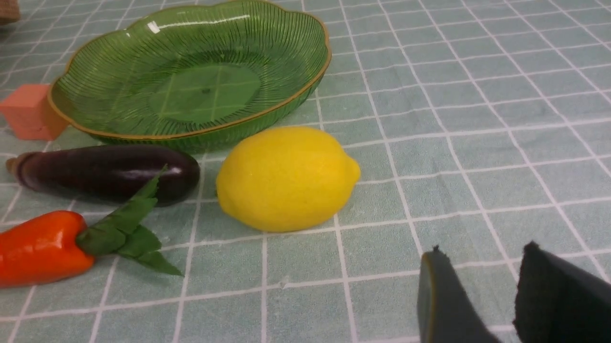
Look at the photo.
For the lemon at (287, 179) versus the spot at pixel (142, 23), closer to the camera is the lemon at (287, 179).
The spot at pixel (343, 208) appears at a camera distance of 298 mm.
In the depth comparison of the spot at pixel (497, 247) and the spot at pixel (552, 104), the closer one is the spot at pixel (497, 247).
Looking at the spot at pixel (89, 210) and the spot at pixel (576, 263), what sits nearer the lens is the spot at pixel (576, 263).
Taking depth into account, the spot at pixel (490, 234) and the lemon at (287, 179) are 132 mm apart.
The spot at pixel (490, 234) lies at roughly 271 mm from the camera.
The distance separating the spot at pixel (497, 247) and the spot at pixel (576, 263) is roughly 43 mm.
